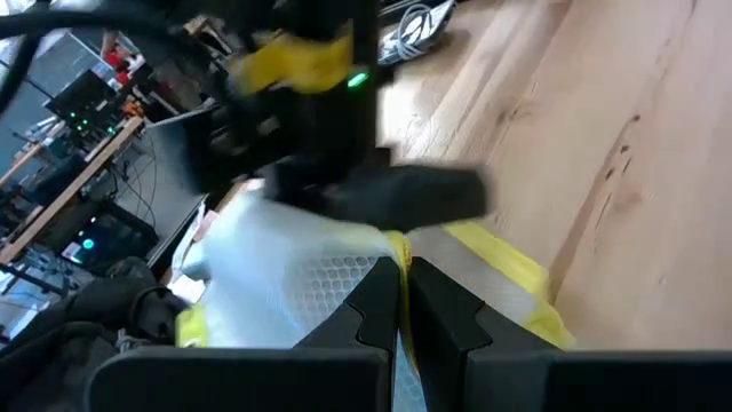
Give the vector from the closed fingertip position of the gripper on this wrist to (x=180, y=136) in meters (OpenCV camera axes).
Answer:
(-0.082, -0.047, 0.032)

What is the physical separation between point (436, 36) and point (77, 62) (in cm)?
472.5

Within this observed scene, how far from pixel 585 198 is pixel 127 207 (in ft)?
11.594

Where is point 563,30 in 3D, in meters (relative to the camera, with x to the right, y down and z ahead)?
(0.181, -0.166, 0.341)

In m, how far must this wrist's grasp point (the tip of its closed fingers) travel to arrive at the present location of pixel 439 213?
0.034

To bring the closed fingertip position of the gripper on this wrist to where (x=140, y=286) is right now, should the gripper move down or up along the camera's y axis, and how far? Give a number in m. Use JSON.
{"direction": "down", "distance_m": 0.069}

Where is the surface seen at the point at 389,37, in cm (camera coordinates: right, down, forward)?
(3.1, -25.0, 53.8)

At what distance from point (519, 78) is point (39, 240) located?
10.851 feet

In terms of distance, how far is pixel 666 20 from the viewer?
278 millimetres

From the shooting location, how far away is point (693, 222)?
18.6cm

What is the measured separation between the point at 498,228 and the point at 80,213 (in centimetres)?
331.2

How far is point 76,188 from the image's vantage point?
254.0 cm

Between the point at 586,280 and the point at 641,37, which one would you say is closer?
the point at 586,280

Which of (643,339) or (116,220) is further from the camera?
(116,220)

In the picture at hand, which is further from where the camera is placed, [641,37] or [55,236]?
[55,236]

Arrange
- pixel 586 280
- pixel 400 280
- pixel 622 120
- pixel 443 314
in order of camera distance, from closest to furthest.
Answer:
pixel 443 314 < pixel 400 280 < pixel 586 280 < pixel 622 120

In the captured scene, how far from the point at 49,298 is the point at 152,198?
3.967ft

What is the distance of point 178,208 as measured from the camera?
3.326 meters

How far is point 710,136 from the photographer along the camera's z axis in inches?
8.15

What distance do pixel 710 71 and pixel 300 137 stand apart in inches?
10.24

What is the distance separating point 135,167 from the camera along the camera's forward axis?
316.3cm

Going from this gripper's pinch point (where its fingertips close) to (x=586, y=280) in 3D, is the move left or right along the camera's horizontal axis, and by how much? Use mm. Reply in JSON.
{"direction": "right", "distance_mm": 108}

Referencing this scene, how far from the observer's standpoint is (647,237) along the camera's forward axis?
0.195m

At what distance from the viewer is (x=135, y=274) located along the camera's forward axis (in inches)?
19.02

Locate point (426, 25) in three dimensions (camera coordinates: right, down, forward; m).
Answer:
(0.074, -0.237, 0.477)

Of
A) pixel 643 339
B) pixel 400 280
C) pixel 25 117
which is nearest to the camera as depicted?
pixel 400 280

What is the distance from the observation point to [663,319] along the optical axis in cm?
17.0
